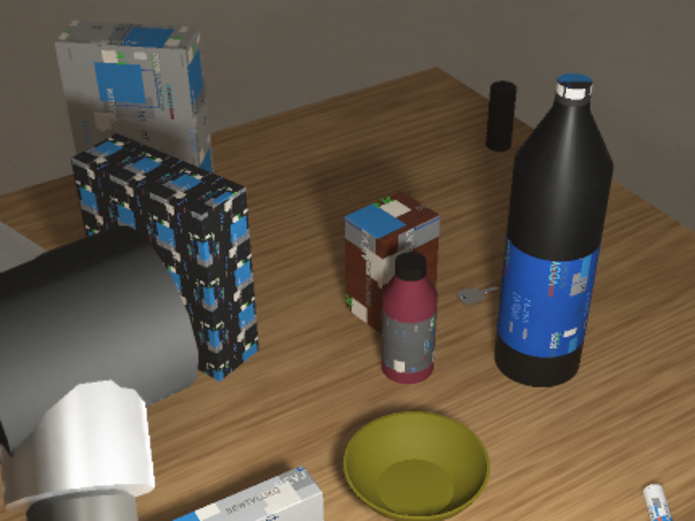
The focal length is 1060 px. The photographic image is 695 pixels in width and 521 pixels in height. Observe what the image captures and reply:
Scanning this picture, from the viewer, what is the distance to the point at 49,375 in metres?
0.43

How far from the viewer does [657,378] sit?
105.9cm

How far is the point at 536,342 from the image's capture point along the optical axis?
101.7 cm

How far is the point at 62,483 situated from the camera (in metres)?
0.43

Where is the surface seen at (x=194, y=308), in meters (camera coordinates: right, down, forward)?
(-0.148, 0.047, 1.023)

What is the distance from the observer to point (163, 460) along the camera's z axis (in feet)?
3.19

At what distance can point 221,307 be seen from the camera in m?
1.02

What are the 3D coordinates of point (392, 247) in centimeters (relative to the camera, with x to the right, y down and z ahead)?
(4.5, -1.3, 106.1)

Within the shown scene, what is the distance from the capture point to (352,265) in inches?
43.71

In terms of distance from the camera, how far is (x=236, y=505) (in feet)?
2.85
